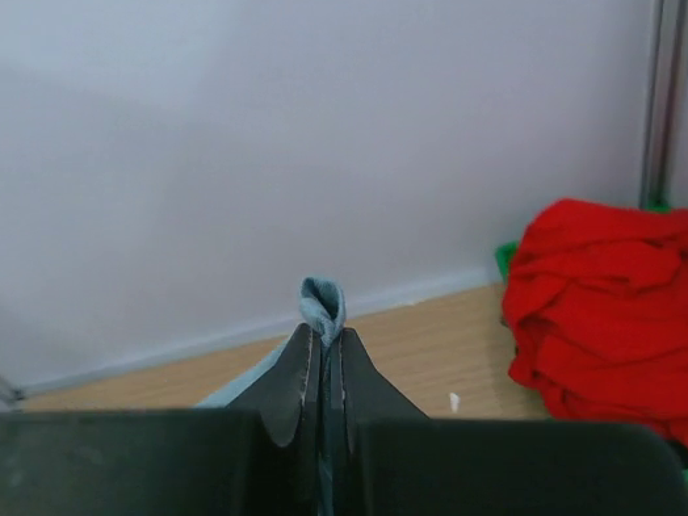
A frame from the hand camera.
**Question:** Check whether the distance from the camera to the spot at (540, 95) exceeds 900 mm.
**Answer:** nope

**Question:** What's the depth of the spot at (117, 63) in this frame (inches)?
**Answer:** 22.0 in

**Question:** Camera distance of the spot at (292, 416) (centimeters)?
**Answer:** 8.0 cm

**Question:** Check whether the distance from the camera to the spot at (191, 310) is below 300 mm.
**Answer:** nope

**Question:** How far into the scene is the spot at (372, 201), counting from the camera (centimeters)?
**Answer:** 69.5 cm

